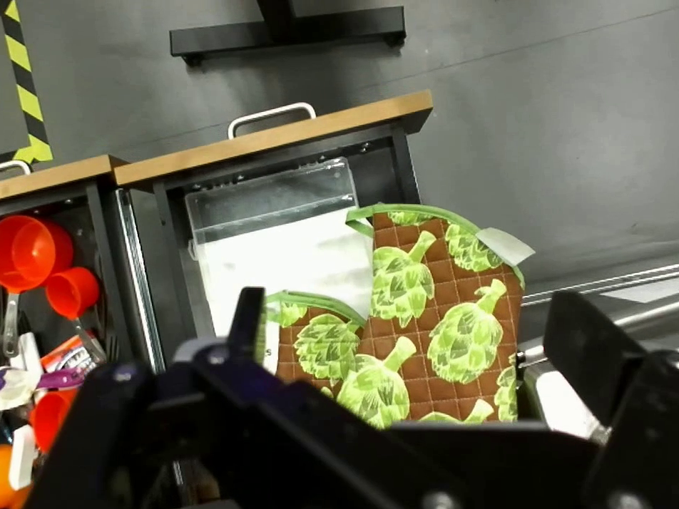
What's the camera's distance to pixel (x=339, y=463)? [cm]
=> 7.9 centimeters
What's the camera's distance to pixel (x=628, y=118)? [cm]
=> 132.6 centimeters
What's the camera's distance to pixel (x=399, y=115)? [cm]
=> 54.0 centimeters
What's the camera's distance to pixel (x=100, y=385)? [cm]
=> 10.0 centimeters
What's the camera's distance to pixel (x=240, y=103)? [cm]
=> 136.0 centimeters
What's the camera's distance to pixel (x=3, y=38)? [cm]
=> 137.8 centimeters
